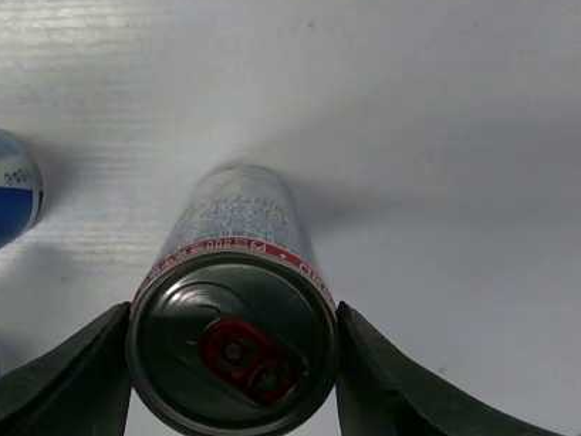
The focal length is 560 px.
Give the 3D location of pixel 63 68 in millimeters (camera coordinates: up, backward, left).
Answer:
(64, -238, 98)

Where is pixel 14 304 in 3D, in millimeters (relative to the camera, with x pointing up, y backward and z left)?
(-42, -260, 134)

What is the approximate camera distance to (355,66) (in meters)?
0.25

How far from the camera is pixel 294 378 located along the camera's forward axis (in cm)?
13.0

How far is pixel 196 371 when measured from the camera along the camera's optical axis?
0.425 ft

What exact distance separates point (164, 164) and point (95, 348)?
15.2 cm

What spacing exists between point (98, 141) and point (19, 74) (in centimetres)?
4.3

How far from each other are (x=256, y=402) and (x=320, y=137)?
0.480 feet

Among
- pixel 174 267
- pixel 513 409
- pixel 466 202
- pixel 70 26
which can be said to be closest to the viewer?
pixel 174 267

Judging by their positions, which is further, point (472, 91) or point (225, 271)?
point (472, 91)

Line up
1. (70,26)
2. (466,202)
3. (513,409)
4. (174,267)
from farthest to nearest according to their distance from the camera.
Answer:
(513,409), (466,202), (70,26), (174,267)

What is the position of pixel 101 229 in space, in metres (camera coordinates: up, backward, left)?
(-0.005, -0.255, 0.088)

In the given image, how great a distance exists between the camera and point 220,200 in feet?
0.60

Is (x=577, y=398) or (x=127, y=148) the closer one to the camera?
(x=127, y=148)

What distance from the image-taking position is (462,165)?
25.9 centimetres

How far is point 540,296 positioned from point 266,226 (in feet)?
0.59

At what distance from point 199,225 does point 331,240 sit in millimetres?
119

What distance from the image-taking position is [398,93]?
0.25 meters

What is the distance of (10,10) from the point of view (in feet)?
0.76

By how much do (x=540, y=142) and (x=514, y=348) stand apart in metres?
0.10

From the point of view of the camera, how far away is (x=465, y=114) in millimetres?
253

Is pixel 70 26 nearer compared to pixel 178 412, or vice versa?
pixel 178 412

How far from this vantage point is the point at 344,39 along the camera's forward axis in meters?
0.24
